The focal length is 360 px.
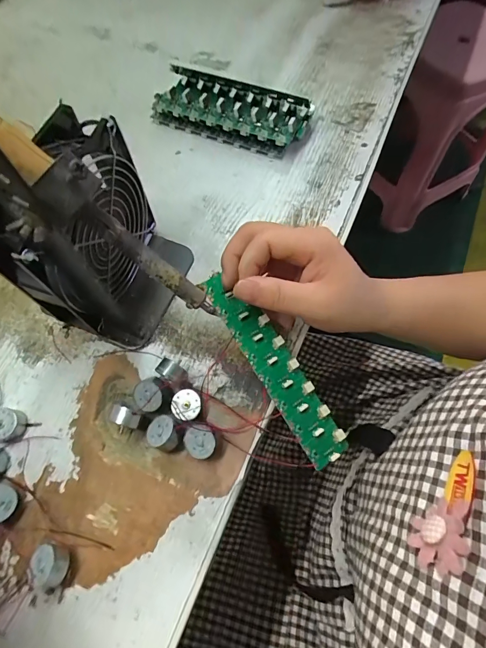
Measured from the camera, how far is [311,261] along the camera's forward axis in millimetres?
239

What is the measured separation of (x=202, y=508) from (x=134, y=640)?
83mm

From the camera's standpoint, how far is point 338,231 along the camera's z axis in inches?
13.53

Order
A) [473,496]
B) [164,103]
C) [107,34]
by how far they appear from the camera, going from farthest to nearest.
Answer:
1. [107,34]
2. [164,103]
3. [473,496]

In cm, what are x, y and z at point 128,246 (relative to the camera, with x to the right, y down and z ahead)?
(-6.2, -4.2, 19.4)

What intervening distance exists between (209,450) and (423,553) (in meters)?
0.14

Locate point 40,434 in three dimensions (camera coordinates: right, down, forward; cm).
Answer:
(-15.5, 8.5, 27.4)

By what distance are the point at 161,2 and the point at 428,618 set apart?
0.71m

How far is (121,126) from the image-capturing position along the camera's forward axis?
16.20 inches

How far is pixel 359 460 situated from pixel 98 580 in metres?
0.25

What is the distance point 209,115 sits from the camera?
379 mm

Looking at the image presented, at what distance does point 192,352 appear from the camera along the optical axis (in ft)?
0.97

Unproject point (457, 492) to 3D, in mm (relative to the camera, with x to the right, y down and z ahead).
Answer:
(117, 92, 194)

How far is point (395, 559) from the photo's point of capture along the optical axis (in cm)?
20.8

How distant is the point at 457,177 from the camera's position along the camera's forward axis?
104.1 centimetres

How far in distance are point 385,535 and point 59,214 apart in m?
0.26

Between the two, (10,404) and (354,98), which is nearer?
(10,404)

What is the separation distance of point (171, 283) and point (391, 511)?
0.20 m

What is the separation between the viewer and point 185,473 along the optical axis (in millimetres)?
261

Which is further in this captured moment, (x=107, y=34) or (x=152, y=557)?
(x=107, y=34)

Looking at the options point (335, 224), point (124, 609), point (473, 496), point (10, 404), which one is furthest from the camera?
point (335, 224)

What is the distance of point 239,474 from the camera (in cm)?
25.9

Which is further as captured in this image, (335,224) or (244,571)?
(244,571)
